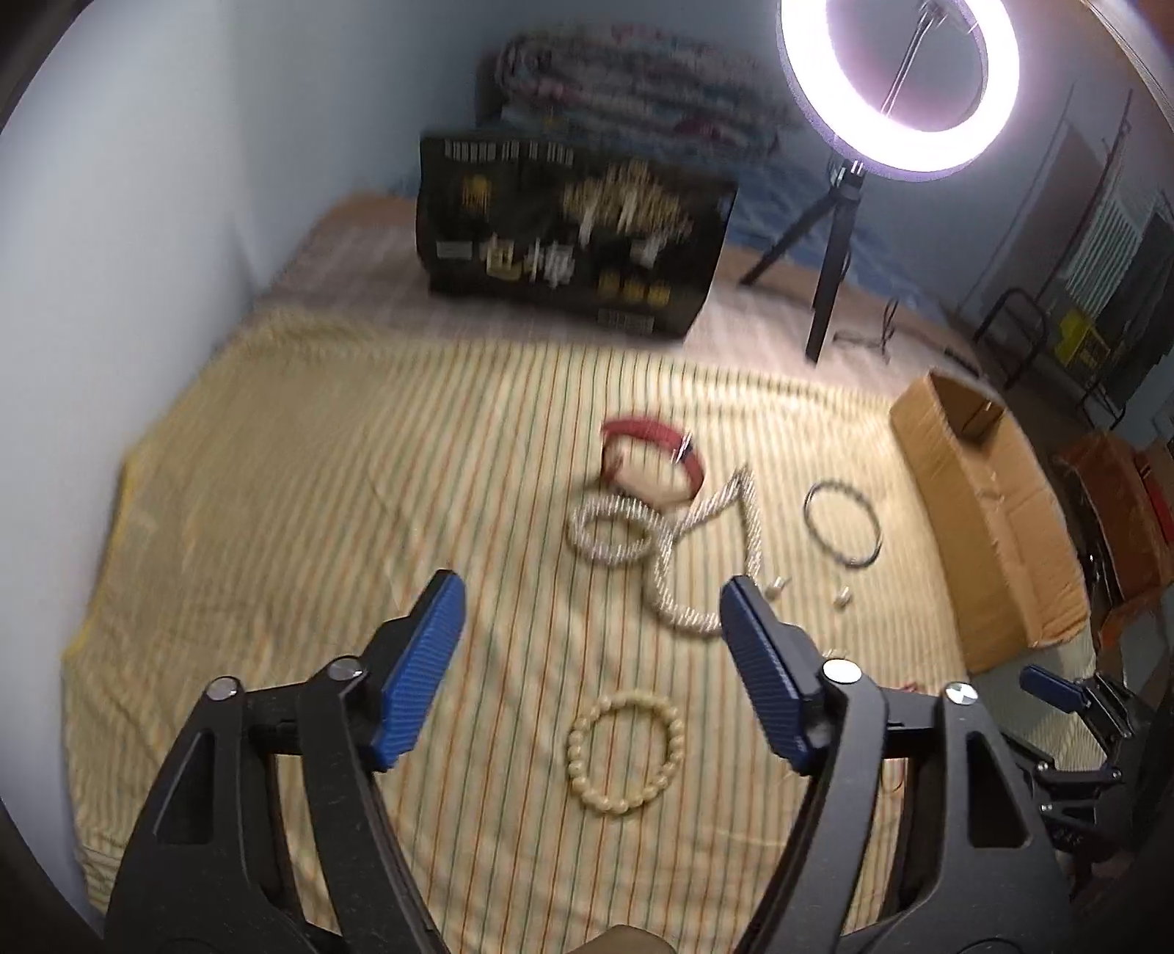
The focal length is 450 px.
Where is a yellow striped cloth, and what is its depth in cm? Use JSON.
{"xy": [332, 461], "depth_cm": 24.2}
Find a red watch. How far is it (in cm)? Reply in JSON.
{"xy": [674, 442], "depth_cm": 23.2}
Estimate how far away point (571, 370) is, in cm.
32.2
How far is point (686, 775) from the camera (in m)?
0.180
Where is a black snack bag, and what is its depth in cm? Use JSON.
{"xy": [617, 240], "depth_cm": 31.3}
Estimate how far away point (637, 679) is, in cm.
20.6
